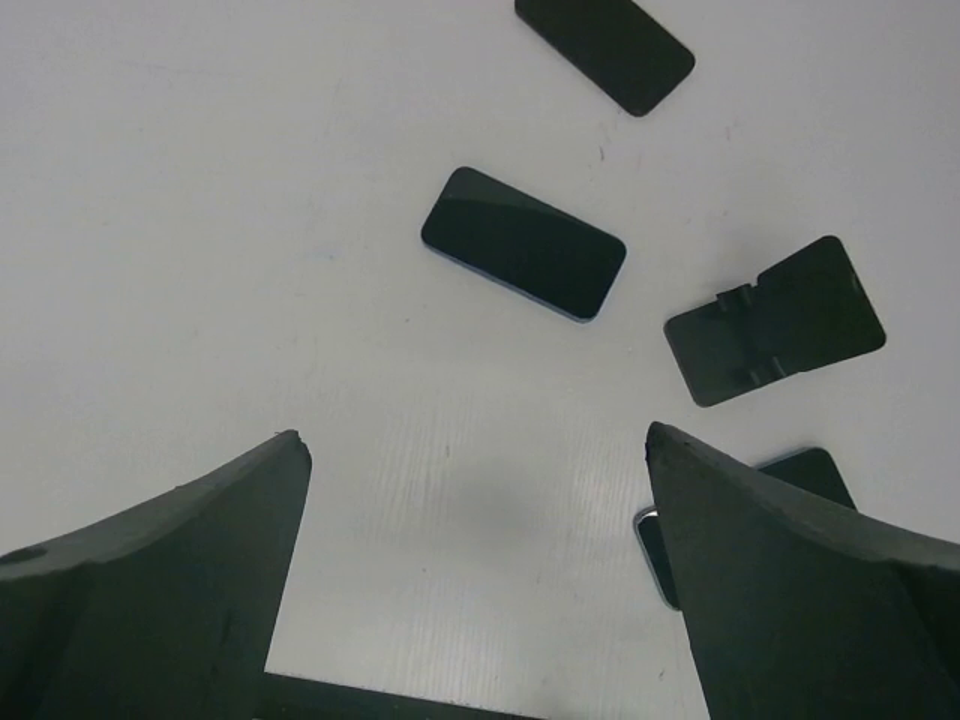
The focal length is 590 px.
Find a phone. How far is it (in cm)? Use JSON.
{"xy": [518, 240], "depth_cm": 44.1}
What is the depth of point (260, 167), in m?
0.463
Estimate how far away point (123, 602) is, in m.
0.073
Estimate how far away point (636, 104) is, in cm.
45.9
